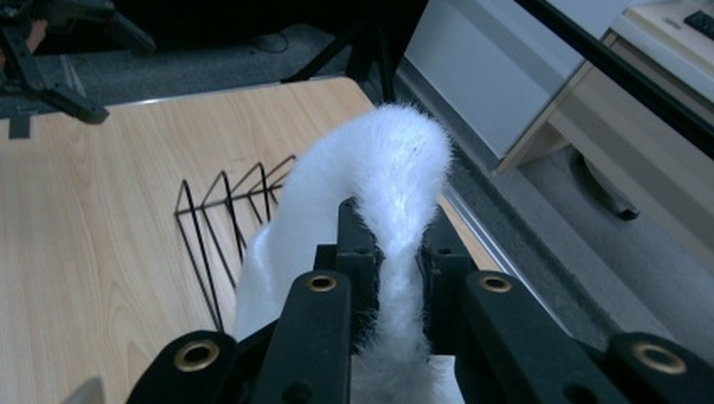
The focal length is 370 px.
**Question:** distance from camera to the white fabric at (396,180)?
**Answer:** ~4.2 inches.

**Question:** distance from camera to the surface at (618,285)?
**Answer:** ~55.1 inches.

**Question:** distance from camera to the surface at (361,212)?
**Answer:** ~4.0 inches.

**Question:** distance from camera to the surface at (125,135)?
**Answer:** ~20.0 inches.

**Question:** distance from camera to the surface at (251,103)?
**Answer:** ~24.1 inches.

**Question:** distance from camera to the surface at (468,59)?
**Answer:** ~60.6 inches.

